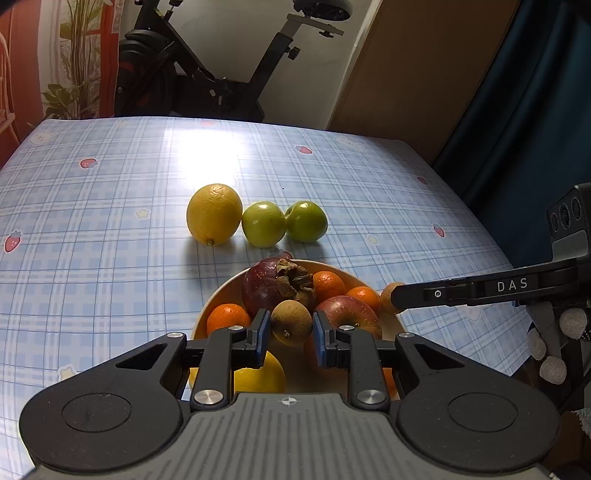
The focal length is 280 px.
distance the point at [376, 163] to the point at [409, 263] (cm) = 24.3
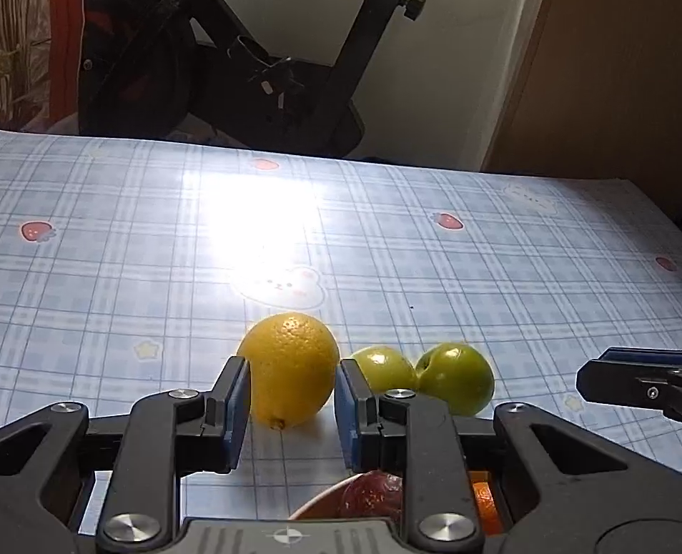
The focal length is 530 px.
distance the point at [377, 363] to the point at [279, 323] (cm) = 5.5
